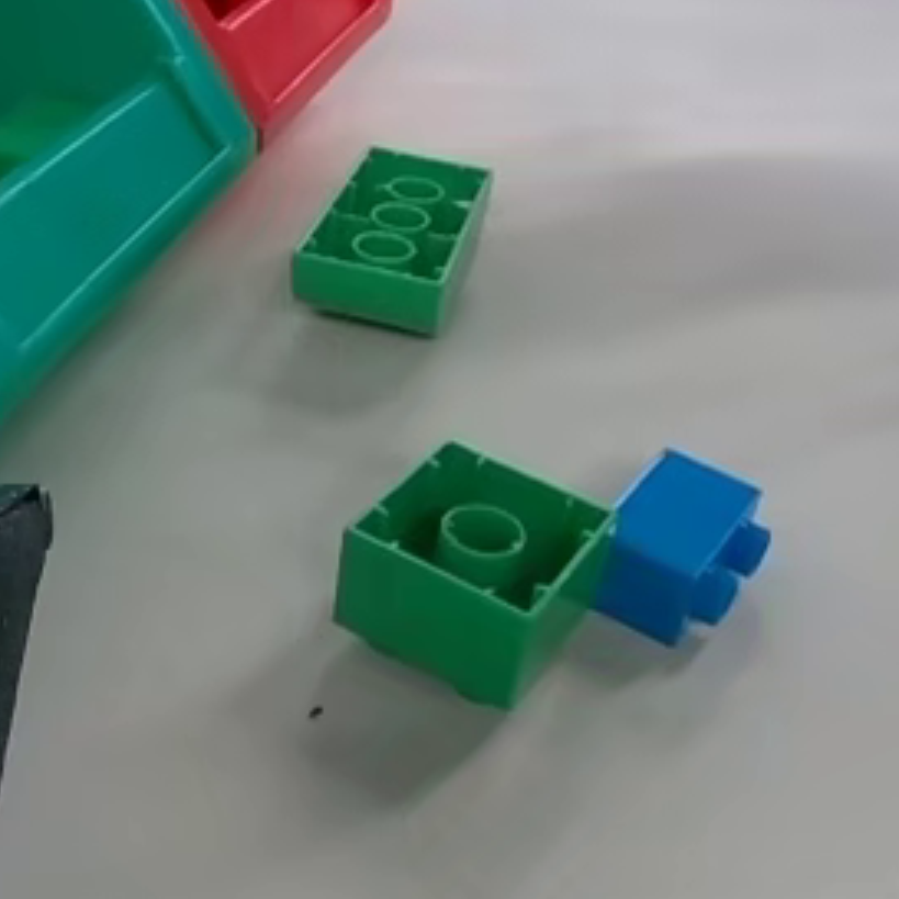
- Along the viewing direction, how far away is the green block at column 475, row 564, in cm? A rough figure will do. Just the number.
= 20
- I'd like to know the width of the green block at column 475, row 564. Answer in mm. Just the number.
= 36
